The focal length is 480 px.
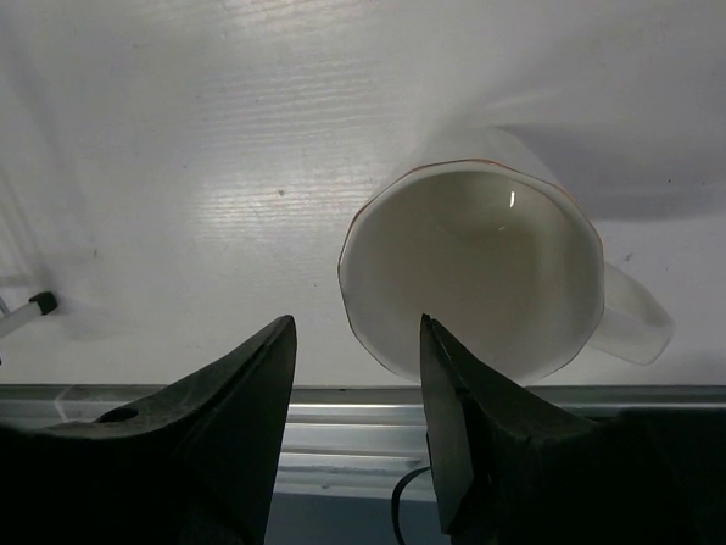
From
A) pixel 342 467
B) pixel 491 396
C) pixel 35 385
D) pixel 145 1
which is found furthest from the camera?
pixel 35 385

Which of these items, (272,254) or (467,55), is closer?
(467,55)

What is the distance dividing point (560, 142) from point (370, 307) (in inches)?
5.37

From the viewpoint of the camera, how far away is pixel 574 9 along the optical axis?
206 mm

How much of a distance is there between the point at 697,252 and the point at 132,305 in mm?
349

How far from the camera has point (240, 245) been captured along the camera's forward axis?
29.6 centimetres

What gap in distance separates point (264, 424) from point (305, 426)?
0.251 m

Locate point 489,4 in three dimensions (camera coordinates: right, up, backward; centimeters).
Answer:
(5.7, 12.1, -21.2)

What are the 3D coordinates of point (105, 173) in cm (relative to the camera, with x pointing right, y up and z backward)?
(-15.9, 6.1, -29.6)

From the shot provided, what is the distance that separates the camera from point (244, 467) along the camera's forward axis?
9.4 cm

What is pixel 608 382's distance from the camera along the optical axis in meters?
0.282

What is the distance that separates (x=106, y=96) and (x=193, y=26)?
7.0 cm

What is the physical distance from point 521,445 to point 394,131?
0.219m

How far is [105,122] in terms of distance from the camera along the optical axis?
281 mm

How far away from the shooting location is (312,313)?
1.007 ft

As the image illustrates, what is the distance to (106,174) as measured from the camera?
29.6cm

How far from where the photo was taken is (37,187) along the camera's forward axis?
0.311 meters

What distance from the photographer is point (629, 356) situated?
0.532 feet

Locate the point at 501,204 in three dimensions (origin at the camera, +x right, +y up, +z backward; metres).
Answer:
(0.072, 0.035, -0.246)

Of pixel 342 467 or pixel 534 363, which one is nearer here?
pixel 534 363

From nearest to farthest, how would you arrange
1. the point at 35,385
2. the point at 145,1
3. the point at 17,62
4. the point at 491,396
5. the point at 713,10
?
1. the point at 491,396
2. the point at 713,10
3. the point at 145,1
4. the point at 17,62
5. the point at 35,385

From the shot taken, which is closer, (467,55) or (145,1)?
(467,55)

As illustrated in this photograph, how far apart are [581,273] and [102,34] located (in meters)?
0.270
